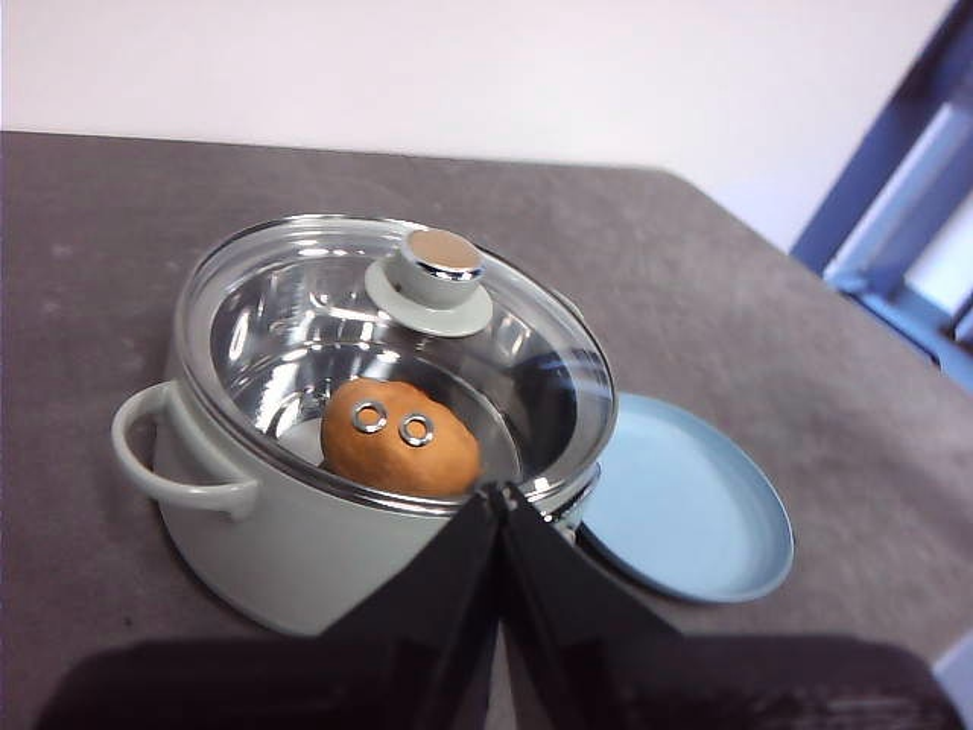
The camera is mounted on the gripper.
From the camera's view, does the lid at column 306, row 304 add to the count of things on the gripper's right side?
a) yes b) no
b
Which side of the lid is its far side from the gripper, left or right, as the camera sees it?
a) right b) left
b
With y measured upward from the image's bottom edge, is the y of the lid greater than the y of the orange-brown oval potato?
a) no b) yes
b
